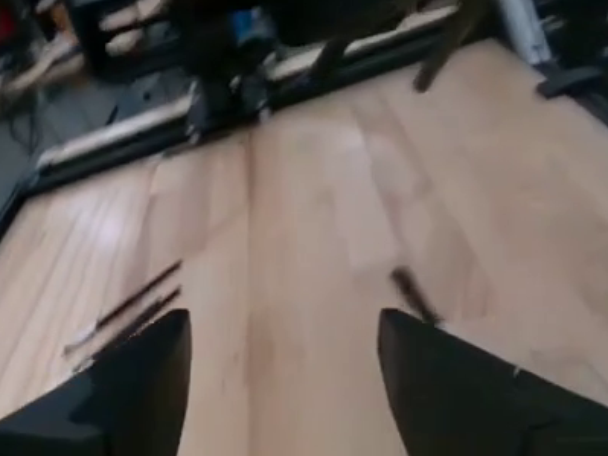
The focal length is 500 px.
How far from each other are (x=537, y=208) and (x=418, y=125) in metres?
0.193

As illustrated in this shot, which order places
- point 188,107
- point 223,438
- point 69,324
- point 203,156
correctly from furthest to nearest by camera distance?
point 188,107 > point 203,156 > point 69,324 > point 223,438

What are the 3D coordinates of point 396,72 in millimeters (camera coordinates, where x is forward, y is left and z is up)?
(700, -124, 211)

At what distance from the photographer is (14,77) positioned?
1.925 m

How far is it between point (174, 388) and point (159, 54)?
0.117 meters

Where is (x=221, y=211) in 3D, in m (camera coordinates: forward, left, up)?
(0.563, 0.096, 0.019)

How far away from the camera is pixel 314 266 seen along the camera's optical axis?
1.463 feet

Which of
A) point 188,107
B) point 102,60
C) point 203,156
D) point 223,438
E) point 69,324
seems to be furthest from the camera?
point 188,107

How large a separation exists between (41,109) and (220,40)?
1.614 m

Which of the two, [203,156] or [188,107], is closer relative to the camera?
[203,156]

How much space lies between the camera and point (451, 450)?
0.258 feet

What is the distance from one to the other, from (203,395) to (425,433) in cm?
31.0

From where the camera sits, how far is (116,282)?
51.4 centimetres

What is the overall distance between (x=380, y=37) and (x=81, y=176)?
508mm

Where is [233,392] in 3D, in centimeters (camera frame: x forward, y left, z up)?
(36.1, 5.3, -12.3)

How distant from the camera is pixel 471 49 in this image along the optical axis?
0.688 metres

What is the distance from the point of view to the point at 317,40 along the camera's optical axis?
14.6 cm

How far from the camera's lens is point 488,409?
2.71 inches

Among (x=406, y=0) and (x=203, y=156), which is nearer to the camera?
(x=406, y=0)

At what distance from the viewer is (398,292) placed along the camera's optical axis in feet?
1.296

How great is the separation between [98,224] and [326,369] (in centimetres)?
41.1

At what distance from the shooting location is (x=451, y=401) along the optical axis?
0.078 metres

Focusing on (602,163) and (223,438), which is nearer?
(223,438)
